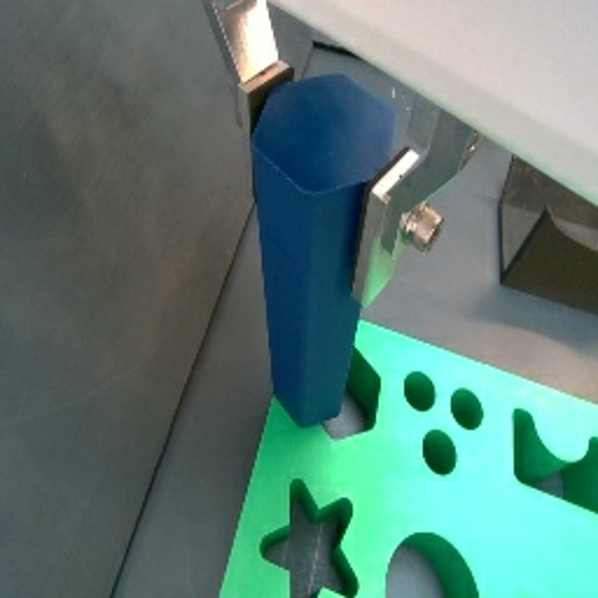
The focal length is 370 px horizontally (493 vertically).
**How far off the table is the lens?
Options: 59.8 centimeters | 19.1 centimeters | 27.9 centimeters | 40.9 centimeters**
27.9 centimeters

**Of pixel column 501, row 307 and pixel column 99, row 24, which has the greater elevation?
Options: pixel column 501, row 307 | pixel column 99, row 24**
pixel column 99, row 24

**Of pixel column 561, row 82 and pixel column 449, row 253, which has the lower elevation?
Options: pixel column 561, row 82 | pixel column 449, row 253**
pixel column 449, row 253

